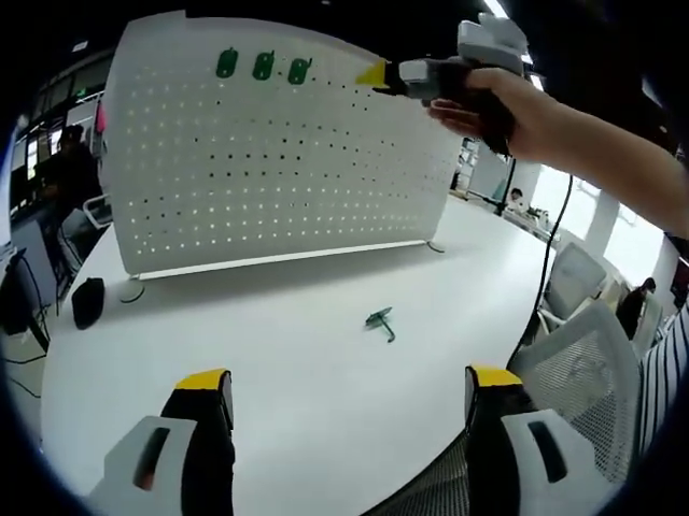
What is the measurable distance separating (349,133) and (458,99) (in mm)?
209

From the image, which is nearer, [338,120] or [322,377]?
[322,377]

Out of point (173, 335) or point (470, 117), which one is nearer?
point (470, 117)

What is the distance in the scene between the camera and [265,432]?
5.91 inches

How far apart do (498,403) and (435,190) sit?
0.539 m

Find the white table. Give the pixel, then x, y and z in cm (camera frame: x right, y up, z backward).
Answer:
(269, 355), at (-8.4, -9.9, -22.6)

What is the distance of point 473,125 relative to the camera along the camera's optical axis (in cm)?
16.9

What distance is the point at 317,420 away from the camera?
17.3 cm

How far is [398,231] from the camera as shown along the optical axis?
0.525 meters

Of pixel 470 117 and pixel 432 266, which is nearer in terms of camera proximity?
pixel 470 117

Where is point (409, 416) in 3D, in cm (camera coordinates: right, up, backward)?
(6.4, -15.4, -18.8)

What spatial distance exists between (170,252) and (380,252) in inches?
16.18

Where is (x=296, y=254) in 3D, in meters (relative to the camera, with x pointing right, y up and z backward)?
(-0.090, 0.019, -0.405)

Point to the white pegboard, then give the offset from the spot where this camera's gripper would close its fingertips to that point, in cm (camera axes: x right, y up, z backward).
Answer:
[269,172], offset (-10.9, 18.5, -17.7)

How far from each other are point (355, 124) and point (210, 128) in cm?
22.7

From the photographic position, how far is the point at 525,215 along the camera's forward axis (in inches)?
101.98

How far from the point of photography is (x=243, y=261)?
0.354m

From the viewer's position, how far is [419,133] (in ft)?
1.307

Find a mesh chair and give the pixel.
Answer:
(587, 376)

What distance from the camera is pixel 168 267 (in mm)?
280
